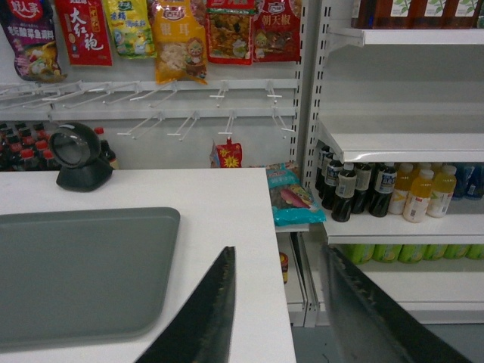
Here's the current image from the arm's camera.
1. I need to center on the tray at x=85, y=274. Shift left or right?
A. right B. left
B
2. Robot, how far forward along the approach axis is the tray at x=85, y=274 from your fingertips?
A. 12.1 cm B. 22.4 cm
B
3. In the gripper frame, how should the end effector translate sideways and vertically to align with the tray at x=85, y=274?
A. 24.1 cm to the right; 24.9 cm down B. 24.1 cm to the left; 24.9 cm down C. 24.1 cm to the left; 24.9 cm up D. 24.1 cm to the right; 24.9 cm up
B
